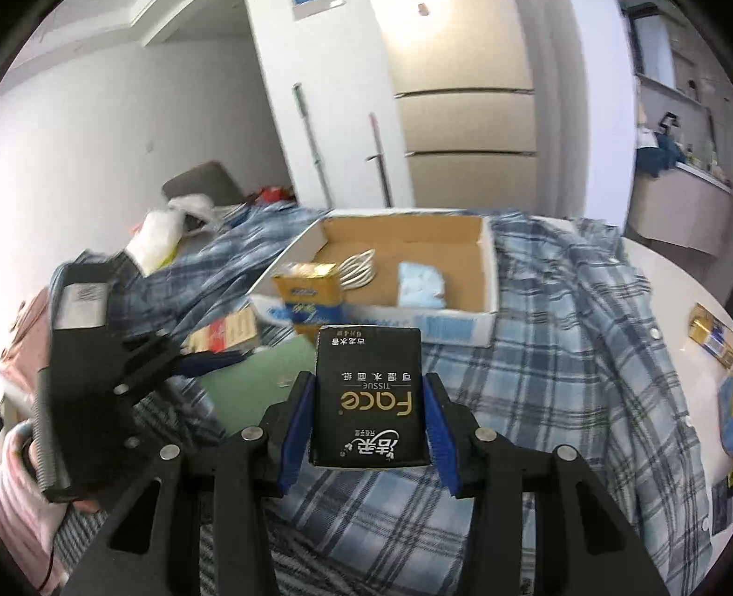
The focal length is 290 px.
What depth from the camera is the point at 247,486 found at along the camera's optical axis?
54 mm

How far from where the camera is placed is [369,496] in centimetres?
15.0

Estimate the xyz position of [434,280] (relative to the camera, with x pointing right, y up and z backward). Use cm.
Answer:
(6.5, 1.7, -26.9)

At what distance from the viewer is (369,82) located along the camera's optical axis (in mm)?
1261

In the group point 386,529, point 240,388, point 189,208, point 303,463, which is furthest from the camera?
point 189,208

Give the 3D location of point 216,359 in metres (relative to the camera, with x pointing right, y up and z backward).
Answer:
(-0.112, -0.045, -0.190)

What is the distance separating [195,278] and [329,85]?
1530 millimetres

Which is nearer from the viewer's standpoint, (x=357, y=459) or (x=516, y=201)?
(x=357, y=459)

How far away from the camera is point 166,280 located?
1.224ft

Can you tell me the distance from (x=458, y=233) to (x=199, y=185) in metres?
1.063

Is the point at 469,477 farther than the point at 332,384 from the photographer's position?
No

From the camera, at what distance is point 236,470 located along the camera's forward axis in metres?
0.058

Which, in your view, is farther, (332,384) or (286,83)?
(286,83)

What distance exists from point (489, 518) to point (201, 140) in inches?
125.19

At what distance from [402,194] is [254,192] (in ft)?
6.918

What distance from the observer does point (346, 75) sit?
1.261m

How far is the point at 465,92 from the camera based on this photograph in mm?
790

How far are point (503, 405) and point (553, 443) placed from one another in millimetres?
50

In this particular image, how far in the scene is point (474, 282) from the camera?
299 millimetres

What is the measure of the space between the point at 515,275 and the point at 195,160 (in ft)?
9.730

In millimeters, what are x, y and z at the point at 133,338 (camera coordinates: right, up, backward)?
(-170, -28, -156)

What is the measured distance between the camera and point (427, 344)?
245 mm

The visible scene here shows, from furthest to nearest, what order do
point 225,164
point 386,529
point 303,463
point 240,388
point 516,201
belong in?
point 225,164, point 516,201, point 240,388, point 303,463, point 386,529
